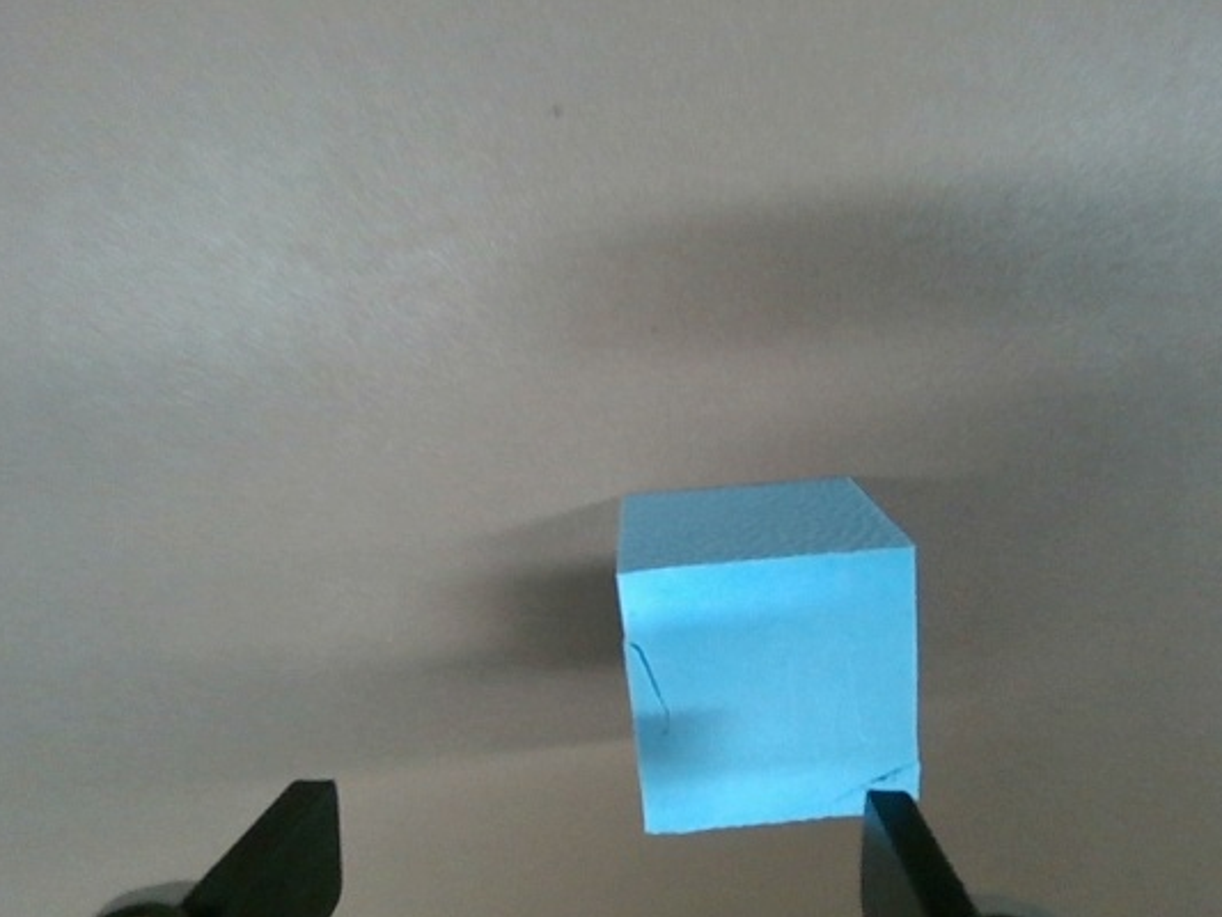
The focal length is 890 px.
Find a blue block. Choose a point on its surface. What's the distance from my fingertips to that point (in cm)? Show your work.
Where the fingertips would meet: at (602, 841), depth: about 16.4 cm
Blue block: at (766, 592), depth: about 16.9 cm
Forward = object depth - fingertip depth = 16.9 - 16.4 = 0.5 cm
Right of the fingertips: about 3.1 cm
Down from the fingertips: about -4.6 cm
Total distance = sqrt(forward^2 + right^2 + down^2) = sqrt(0.5^2 + 3.1^2 + (-4.6)^2) = 5.6 cm
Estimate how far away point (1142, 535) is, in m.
0.239
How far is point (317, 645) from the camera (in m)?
0.238
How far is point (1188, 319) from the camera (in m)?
0.225
